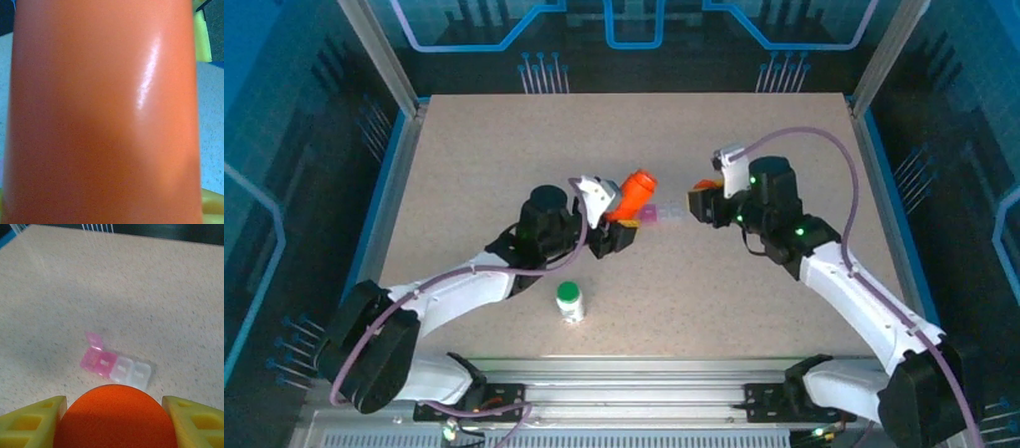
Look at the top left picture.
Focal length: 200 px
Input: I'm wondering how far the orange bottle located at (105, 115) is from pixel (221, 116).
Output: Looks like 435 mm.
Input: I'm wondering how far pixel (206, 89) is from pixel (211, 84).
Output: Looks like 31 mm.
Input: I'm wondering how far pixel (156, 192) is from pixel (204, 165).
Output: Looks like 316 mm.
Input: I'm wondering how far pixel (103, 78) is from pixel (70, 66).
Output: Looks like 8 mm.
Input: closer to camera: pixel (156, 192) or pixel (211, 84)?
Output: Pixel (156, 192) is the nearer one.
